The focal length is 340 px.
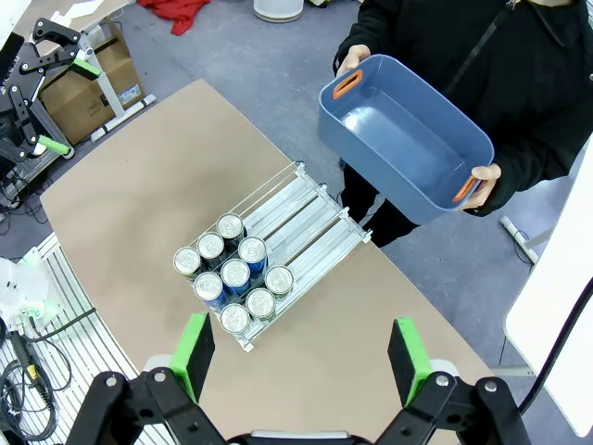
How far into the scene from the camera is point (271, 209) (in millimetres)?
771

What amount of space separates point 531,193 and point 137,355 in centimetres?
249.3

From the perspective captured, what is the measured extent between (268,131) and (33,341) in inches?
63.86

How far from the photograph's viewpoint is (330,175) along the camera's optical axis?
6.079 feet

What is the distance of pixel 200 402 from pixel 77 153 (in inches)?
72.68

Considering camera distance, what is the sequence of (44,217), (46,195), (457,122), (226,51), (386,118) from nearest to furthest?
(457,122) < (386,118) < (46,195) < (44,217) < (226,51)

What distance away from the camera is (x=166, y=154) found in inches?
31.89

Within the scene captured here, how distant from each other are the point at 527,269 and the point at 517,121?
1.720 metres

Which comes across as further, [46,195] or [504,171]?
[46,195]

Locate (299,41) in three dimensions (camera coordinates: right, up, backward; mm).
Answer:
(39, 1398, -2179)

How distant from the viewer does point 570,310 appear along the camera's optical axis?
2.456 ft

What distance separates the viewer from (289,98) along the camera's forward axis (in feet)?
6.555

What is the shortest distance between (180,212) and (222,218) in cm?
18.8

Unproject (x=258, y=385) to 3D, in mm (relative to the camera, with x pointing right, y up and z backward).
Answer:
(-74, -320, -644)

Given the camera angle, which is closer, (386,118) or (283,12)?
(386,118)

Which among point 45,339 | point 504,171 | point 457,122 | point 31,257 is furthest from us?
point 31,257

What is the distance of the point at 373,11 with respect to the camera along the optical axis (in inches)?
24.27

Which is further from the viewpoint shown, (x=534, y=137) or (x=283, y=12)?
(x=283, y=12)

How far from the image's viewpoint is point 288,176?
81.1 centimetres

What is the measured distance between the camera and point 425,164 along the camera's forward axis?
57.7cm

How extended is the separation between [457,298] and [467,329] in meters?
0.186

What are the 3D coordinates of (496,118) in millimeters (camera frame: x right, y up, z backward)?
(383, 215, -527)

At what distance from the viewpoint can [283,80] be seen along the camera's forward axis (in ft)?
6.689
